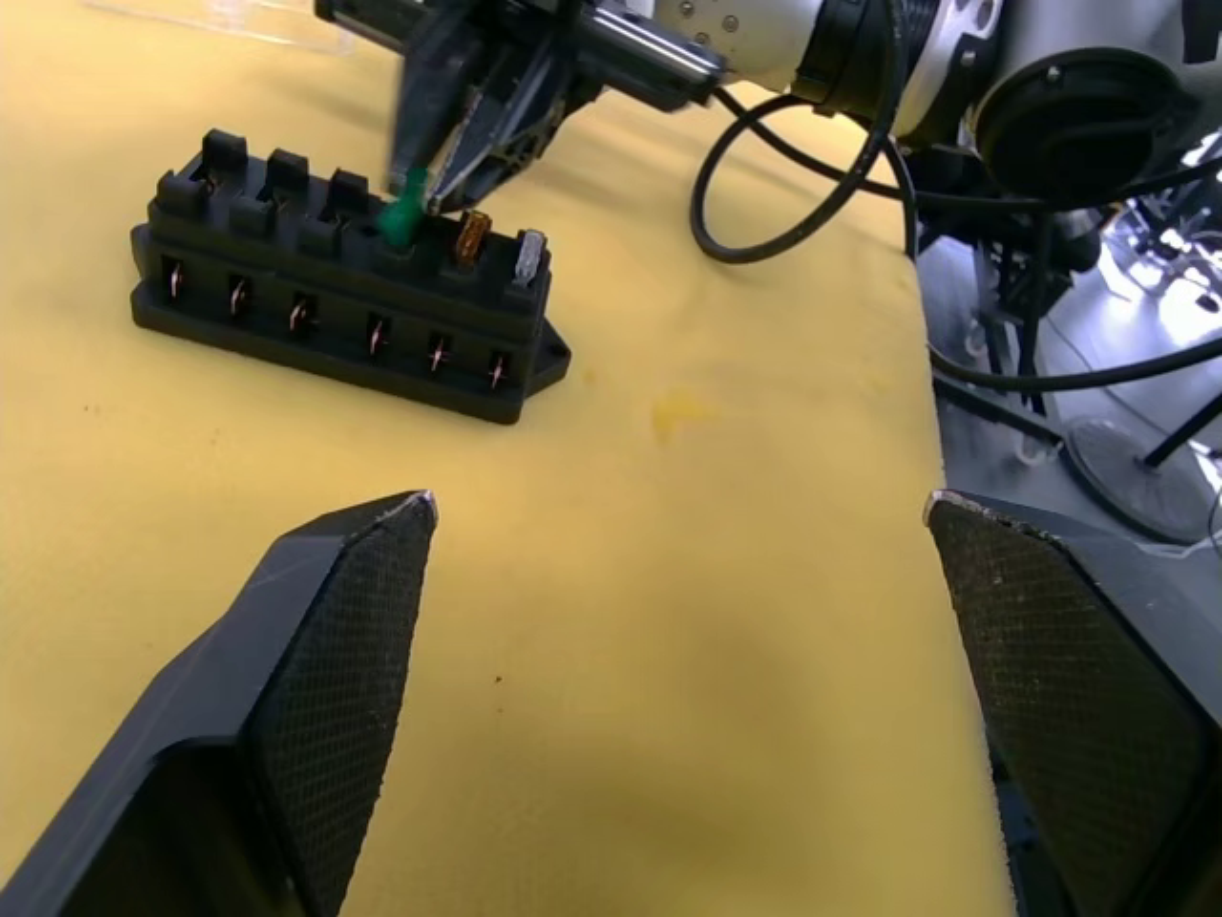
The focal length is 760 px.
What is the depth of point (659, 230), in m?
0.296
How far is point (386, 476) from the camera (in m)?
0.173
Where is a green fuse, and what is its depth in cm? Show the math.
Pixel: (401, 218)
Edges: (389, 243), (421, 169)
Size in the image = sqrt((421 - 389)^2 + (243 - 169)^2) = 81 px
Physical size: about 1.9 cm
Distance = focal length * physical size / size in the image = 760 * 1.9 / 81 = 17.8 cm
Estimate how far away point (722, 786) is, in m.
0.145
